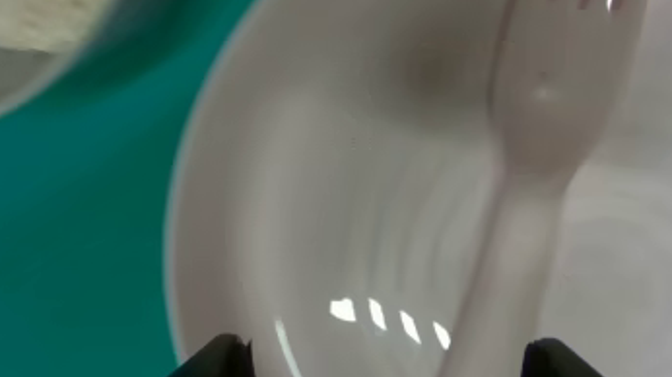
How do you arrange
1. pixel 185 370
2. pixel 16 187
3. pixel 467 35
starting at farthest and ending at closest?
pixel 16 187
pixel 467 35
pixel 185 370

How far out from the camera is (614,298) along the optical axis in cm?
14.0

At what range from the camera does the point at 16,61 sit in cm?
14.6

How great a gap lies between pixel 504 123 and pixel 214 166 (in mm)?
64

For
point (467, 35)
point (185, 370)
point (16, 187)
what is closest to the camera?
point (185, 370)

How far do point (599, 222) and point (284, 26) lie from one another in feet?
0.262

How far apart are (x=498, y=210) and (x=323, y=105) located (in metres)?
0.046

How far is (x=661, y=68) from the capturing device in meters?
0.123

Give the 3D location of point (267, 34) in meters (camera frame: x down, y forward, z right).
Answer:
(-0.031, 0.126, -0.014)

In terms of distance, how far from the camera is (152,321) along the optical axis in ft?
0.584

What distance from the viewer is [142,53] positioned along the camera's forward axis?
0.511 feet

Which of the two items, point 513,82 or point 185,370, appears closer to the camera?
point 185,370

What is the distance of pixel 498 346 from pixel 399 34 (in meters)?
0.077

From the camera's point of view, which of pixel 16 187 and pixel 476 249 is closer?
pixel 476 249

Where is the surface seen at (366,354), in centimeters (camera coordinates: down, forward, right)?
(4.1, 16.0, 0.8)

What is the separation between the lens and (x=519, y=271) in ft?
0.470

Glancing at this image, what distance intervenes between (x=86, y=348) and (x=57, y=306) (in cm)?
1.5

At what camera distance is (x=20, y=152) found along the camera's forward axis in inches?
6.85

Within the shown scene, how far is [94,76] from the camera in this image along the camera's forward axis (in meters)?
0.162

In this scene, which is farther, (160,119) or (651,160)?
(160,119)

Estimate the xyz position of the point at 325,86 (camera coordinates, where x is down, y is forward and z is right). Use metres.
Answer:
(-0.022, 0.137, -0.002)

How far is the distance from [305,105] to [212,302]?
0.171 ft

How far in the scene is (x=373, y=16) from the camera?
0.424 feet
